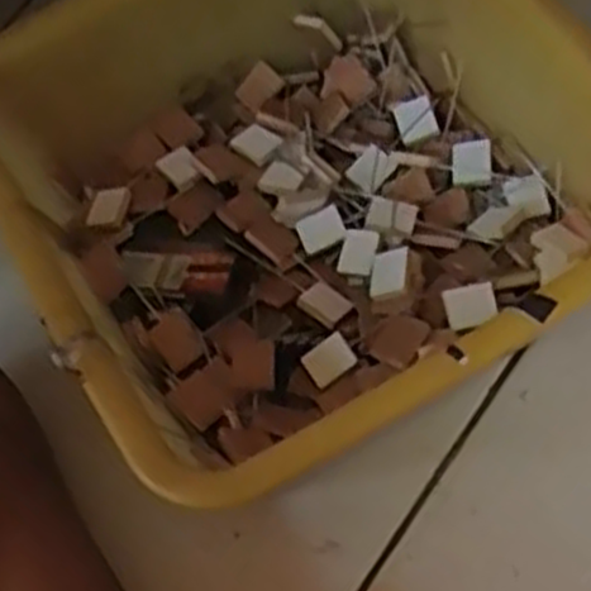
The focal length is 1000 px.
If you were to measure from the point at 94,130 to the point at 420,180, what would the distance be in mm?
172

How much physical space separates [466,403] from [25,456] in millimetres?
222

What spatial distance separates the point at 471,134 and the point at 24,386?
0.284 m

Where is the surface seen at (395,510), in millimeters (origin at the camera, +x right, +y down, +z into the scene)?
(50, 107, 489)

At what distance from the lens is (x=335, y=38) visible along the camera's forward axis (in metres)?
0.564

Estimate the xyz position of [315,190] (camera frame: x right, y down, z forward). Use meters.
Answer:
(0.010, -0.052, 0.512)

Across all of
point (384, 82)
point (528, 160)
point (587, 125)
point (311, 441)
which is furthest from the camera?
point (384, 82)

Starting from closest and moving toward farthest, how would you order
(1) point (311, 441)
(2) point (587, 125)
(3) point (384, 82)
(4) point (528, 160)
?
(1) point (311, 441)
(2) point (587, 125)
(4) point (528, 160)
(3) point (384, 82)

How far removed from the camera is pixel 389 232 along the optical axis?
1.619ft

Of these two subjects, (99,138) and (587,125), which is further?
(99,138)

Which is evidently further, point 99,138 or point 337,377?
point 99,138

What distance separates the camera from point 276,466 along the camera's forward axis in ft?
1.243

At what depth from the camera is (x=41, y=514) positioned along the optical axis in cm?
41.6

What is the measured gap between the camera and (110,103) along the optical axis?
0.532 meters

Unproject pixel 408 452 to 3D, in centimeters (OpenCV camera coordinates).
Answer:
(5.8, 8.0, 50.3)

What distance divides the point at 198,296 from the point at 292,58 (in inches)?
6.41

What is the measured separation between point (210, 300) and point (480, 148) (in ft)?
0.516

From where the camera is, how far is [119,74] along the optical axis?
0.528 m

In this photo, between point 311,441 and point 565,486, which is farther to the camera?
point 565,486

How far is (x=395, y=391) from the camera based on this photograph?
0.386 meters

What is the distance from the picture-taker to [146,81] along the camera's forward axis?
1.768 ft

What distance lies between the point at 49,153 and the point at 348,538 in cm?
24.8

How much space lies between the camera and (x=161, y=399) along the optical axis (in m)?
0.466
